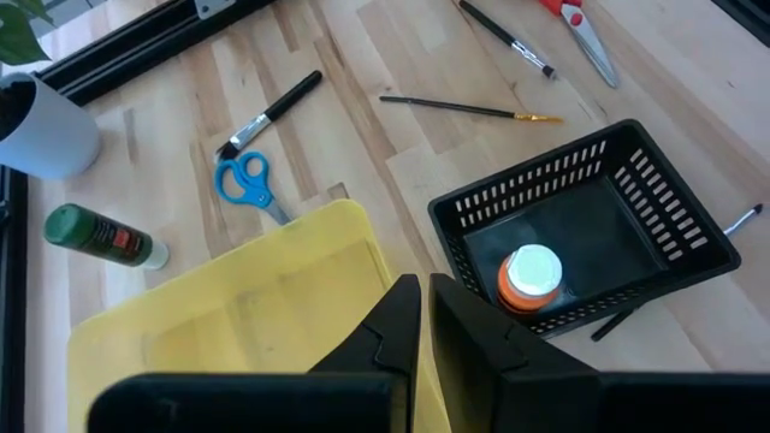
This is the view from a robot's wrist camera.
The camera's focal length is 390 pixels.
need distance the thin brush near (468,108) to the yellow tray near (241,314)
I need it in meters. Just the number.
0.275
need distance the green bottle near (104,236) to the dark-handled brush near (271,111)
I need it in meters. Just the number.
0.190
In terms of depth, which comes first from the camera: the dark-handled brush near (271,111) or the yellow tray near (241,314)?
yellow tray
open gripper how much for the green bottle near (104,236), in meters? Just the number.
0.033
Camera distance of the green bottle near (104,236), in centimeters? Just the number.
31.5
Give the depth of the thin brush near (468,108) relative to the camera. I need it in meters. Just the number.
0.356
